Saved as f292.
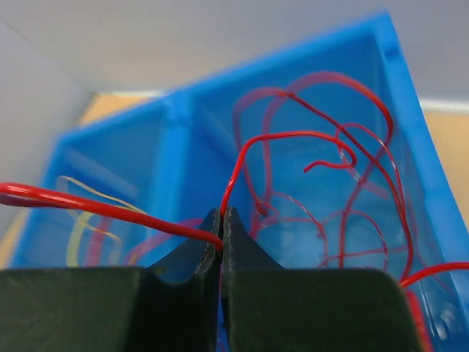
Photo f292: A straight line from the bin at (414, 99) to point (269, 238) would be 16.1 cm long.
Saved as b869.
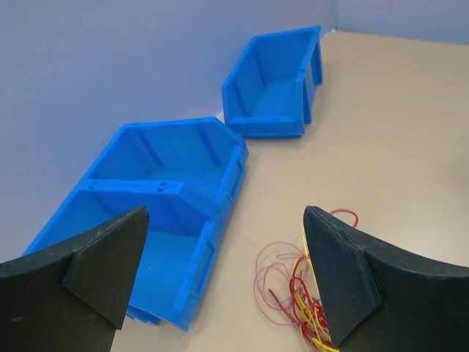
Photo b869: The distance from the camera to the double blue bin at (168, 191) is 38.5 cm.
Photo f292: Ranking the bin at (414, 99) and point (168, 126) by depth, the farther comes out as point (168, 126).
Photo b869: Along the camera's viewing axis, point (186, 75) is 59.4 cm out.
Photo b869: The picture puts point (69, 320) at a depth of 8.0 cm.
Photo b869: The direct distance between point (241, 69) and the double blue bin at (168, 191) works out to 32.3 cm.
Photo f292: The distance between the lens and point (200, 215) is 21.1 cm.
